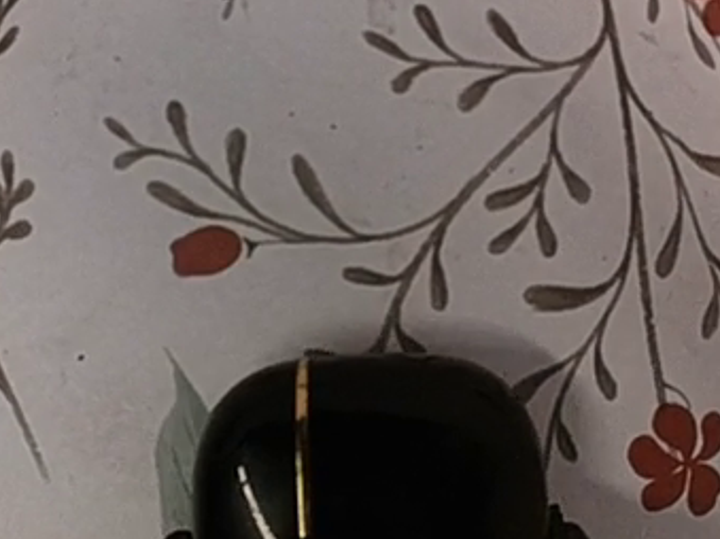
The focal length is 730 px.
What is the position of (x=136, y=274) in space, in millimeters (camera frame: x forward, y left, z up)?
(103, 32, -1)

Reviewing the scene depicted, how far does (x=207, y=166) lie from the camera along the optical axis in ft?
0.337

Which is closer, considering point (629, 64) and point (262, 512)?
point (262, 512)

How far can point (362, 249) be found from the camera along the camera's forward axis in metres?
0.102

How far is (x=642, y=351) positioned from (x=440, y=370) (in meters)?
0.034

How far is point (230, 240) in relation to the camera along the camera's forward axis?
10.2cm

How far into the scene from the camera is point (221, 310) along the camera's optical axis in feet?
0.336

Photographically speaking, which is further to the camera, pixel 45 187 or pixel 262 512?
pixel 45 187

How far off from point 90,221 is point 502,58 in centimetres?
6.6

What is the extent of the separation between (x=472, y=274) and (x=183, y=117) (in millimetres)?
48

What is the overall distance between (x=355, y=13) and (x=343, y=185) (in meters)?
0.026

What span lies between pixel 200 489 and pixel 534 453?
42 millimetres

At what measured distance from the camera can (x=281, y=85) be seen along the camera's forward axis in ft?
0.336

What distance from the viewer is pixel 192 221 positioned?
10.3 cm

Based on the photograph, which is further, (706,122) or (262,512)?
(706,122)

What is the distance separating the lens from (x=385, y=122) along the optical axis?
10.2 cm

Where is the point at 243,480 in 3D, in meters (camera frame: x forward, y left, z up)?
(0.082, 0.014, -0.025)

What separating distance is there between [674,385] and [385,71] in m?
0.064

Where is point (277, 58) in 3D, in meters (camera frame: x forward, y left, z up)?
(0.103, 0.012, 0.031)

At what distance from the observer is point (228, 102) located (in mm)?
103

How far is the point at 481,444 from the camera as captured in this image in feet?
0.278
